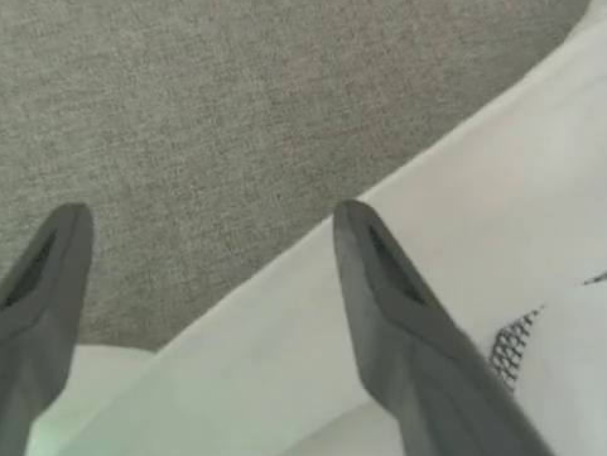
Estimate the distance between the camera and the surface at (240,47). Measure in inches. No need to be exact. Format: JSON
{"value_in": 6}
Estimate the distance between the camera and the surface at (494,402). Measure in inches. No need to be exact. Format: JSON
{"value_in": 3}
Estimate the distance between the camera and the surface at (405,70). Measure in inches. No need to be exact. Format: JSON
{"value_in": 7}
